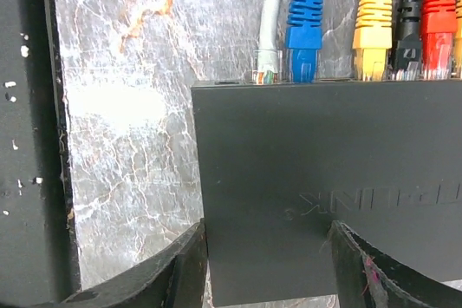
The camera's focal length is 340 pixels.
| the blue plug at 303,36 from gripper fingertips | 82 mm. |
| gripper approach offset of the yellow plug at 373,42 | 48 mm. |
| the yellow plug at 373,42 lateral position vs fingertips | Right: 41 mm. |
